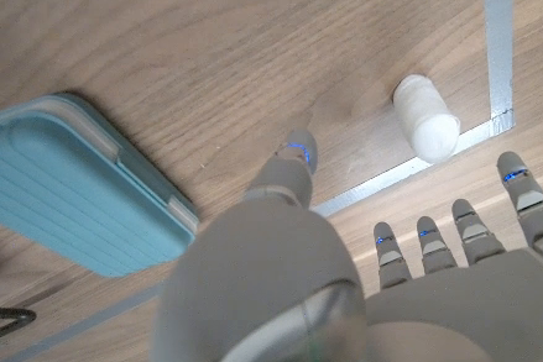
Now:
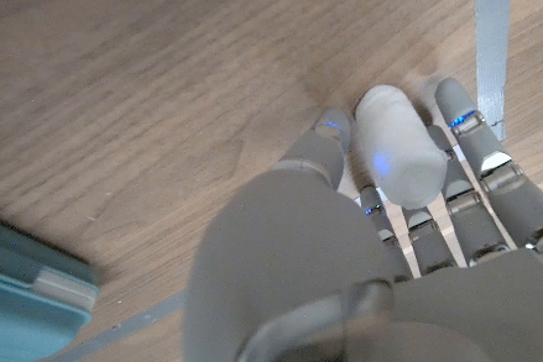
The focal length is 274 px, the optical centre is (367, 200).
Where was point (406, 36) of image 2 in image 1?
[433, 38]
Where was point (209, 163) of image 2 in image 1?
[286, 129]
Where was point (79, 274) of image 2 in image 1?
[189, 208]
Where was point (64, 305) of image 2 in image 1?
[182, 225]
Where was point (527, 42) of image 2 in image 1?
[529, 44]
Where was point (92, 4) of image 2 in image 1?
[239, 16]
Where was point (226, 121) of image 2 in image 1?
[303, 97]
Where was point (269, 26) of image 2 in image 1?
[340, 30]
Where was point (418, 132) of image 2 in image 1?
[439, 104]
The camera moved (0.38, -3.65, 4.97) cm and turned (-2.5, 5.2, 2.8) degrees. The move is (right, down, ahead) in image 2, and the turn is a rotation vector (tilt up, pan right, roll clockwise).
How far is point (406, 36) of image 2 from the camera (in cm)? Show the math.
Same point in image 1: (433, 38)
Lens distortion: small, but non-square pixels can throw off triangulation
Depth ≈ 13.3 cm
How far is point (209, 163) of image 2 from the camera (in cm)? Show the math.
Same point in image 1: (286, 129)
Lens distortion: small, but non-square pixels can throw off triangulation
Depth ≈ 15.1 cm
